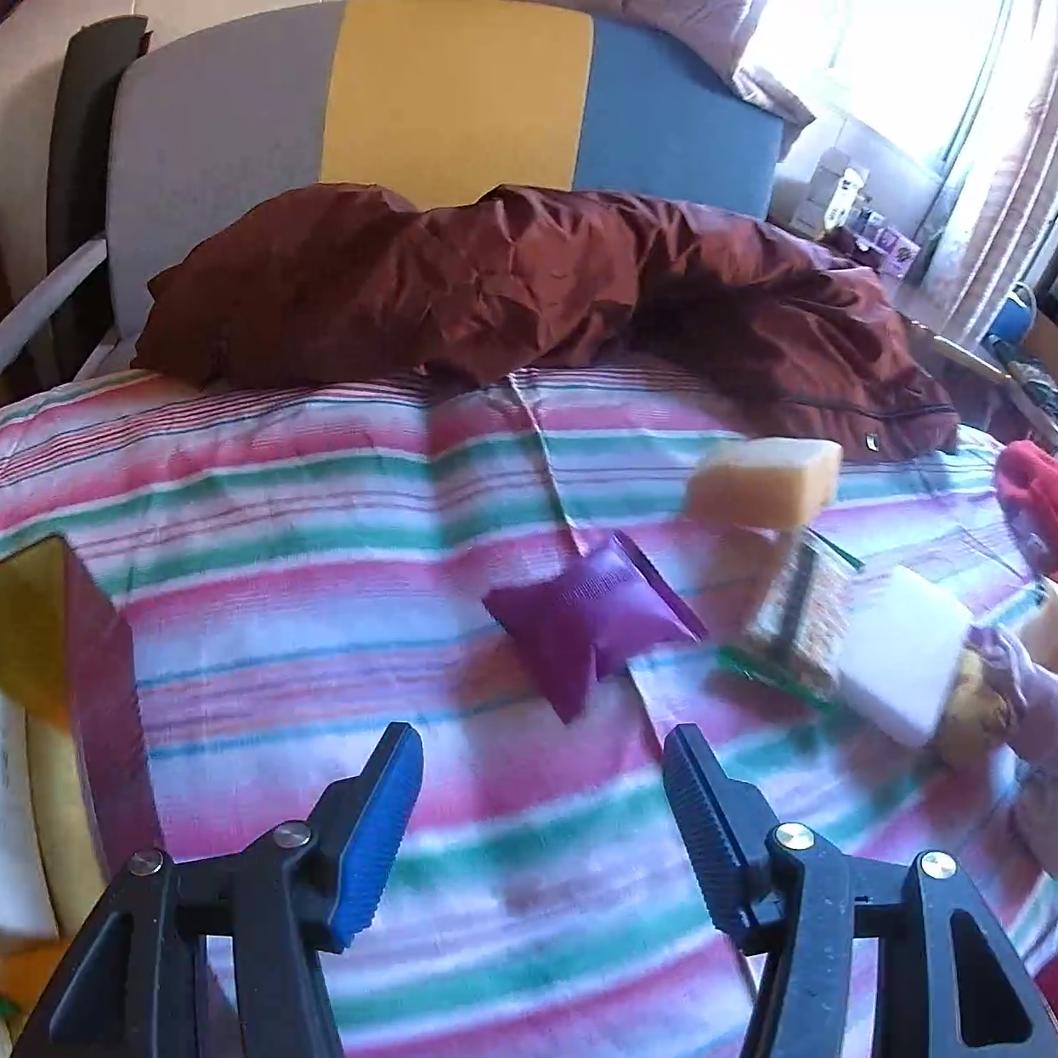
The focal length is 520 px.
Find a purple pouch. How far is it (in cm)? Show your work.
Position in the image: (574, 627)
Edge pixels: (522, 662), (659, 575)
Size in the image = sqrt((659 - 522)^2 + (662 - 575)^2) = 162 px
Actual size ≈ 6.0 cm
Distance = focal length * actual size / size in the image = 520 * 6.0 / 162 = 19.3 cm
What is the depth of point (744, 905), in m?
0.06
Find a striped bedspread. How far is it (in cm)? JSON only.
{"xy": [300, 557], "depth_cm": 19.9}
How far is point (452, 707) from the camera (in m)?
0.18
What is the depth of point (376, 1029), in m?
0.11
